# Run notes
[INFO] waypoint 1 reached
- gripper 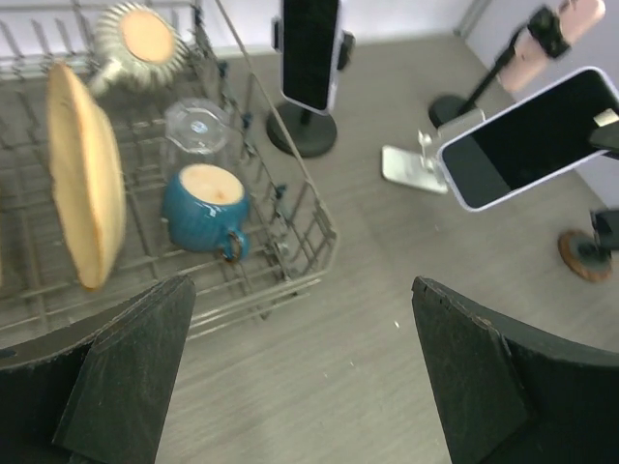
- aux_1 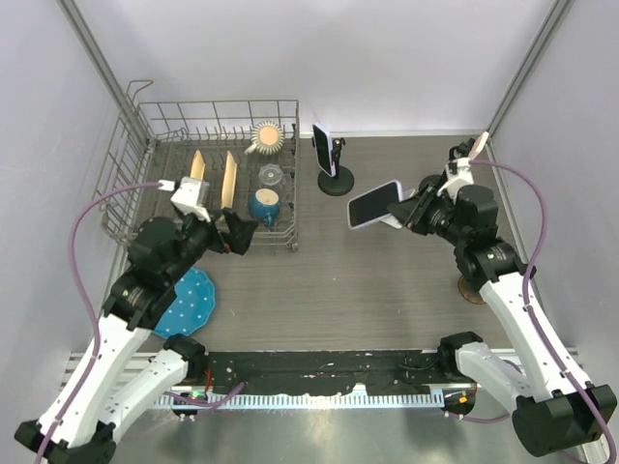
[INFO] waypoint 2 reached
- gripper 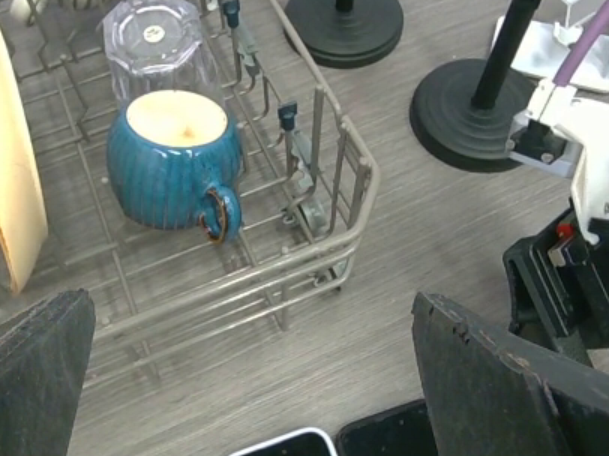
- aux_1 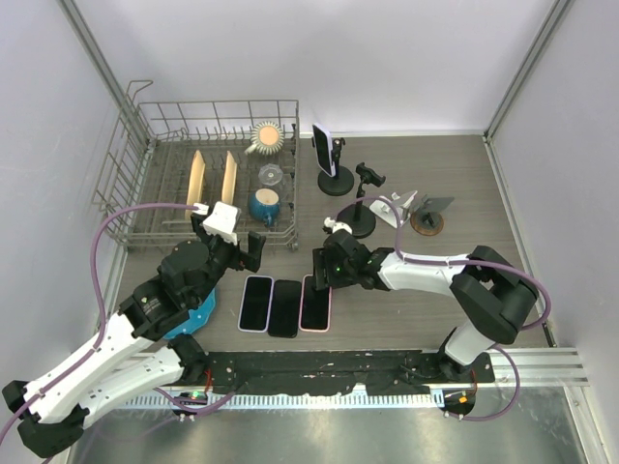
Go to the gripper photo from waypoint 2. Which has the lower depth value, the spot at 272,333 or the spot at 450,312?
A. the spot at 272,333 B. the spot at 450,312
B
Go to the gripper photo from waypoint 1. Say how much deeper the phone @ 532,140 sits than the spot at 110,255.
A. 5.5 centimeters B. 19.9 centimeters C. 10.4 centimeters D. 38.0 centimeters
A
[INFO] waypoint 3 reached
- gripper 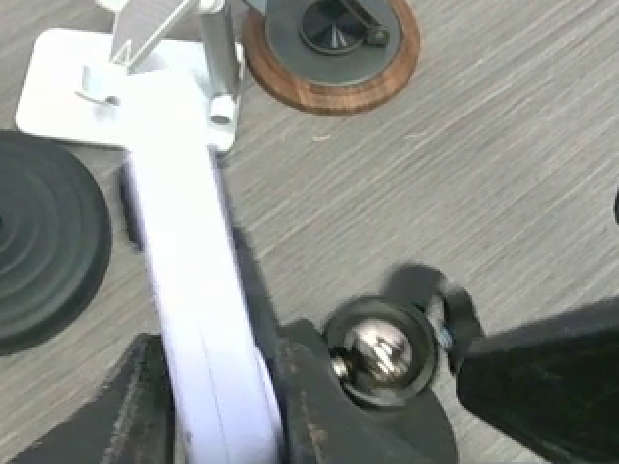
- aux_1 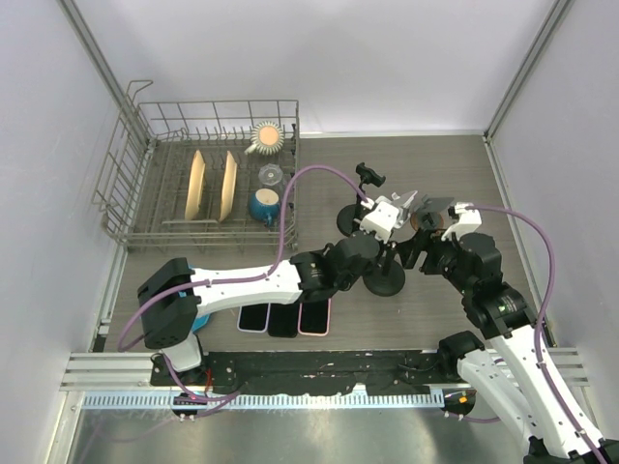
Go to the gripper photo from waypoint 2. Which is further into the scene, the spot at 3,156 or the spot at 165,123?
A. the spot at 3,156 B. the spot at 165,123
B
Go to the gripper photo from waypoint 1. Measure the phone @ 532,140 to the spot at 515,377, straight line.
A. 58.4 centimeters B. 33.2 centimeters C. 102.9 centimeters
B
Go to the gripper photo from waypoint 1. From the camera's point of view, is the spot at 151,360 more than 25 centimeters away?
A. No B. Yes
A
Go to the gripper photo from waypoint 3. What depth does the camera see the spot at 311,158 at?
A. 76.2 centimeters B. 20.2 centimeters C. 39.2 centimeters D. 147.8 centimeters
C
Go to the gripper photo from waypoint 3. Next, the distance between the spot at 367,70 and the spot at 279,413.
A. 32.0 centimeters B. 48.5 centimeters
A
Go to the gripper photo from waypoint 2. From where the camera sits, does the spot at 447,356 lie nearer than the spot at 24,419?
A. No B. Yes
A
